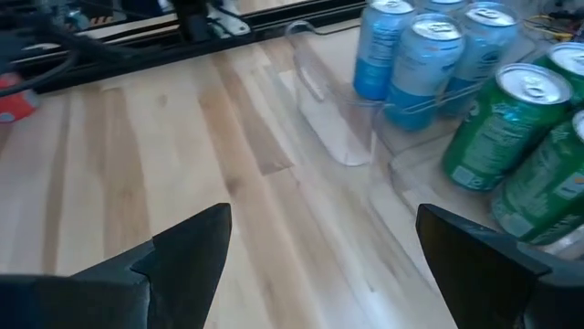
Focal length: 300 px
Looking from the camera, where would a wedge on the silver-topped can at x=431, y=47 stop it from drifting sideways into the green soda can at x=562, y=59, left or right?
Right
If this photo were printed on thin paper and viewed through the back against a light, would the green soda can at x=562, y=59 appear to the left or right of the silver-topped can at x=431, y=47?
Left
